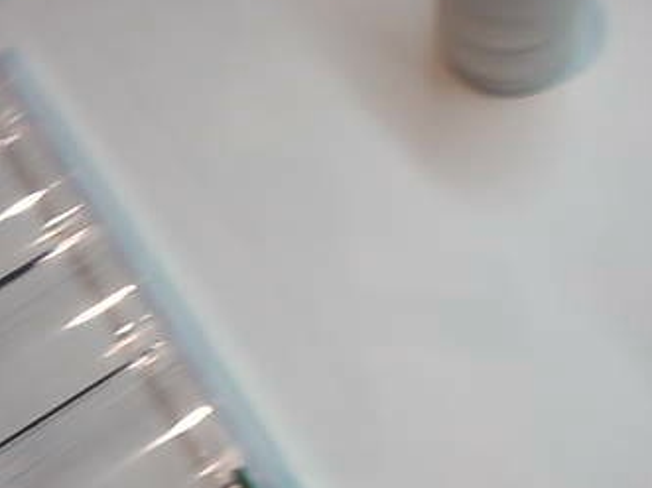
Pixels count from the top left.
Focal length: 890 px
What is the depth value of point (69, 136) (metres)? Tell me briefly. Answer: The picture puts point (69, 136) at a depth of 0.275 m.
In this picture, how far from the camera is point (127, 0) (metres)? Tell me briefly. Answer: The picture puts point (127, 0) at a depth of 0.295 m.
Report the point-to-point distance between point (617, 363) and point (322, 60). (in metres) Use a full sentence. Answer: The direct distance between point (617, 363) and point (322, 60) works out to 0.125 m.
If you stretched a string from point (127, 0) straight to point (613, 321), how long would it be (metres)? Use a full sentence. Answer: Taking depth into account, point (127, 0) and point (613, 321) are 0.182 m apart.
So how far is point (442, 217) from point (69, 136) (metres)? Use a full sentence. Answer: The direct distance between point (442, 217) and point (69, 136) works out to 0.115 m.
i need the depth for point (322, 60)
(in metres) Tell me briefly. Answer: In camera coordinates, point (322, 60) has a depth of 0.271 m.
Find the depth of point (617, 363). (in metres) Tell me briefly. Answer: Point (617, 363) sits 0.213 m from the camera.
